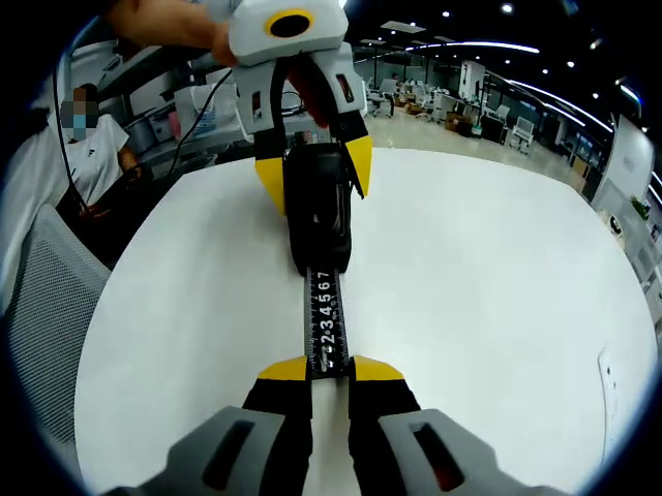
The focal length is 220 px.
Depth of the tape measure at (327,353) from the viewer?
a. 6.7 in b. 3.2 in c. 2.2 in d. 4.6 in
d. 4.6 in
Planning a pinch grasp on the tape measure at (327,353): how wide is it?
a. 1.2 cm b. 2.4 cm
b. 2.4 cm
